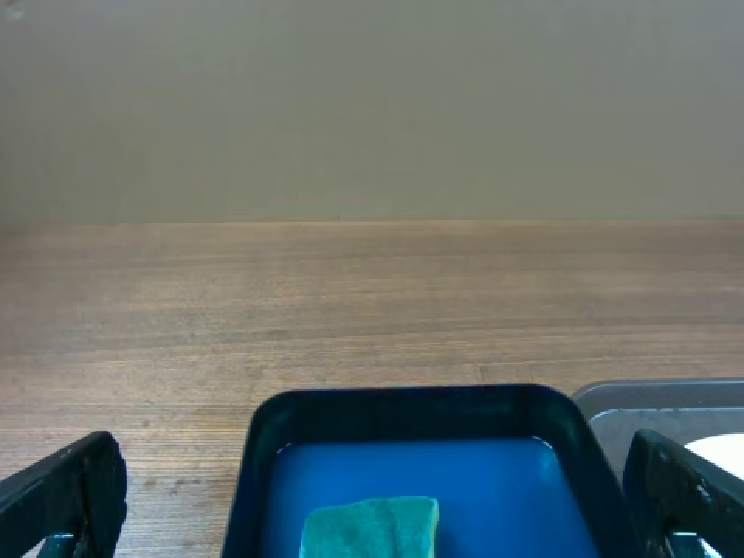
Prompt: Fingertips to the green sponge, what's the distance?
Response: Approximately 16.0 centimetres.

